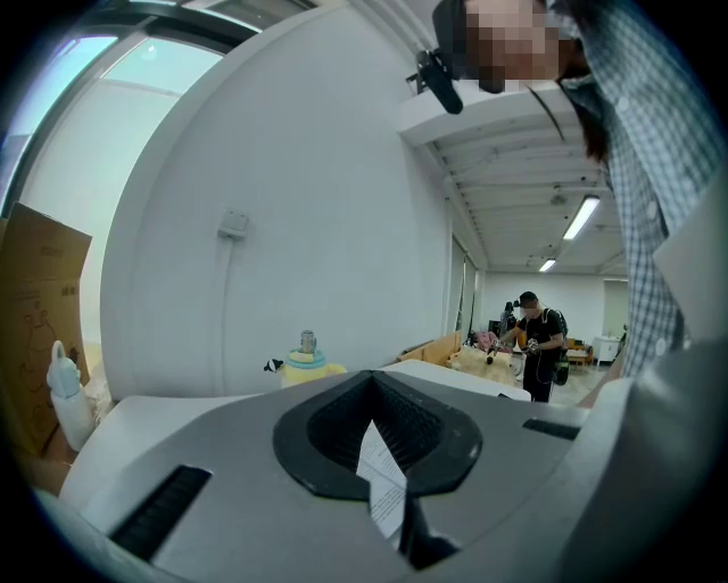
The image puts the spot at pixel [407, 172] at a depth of 115 cm.
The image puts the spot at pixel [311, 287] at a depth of 65 cm.
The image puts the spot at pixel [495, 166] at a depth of 130 cm.
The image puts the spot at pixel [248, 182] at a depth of 45 cm.
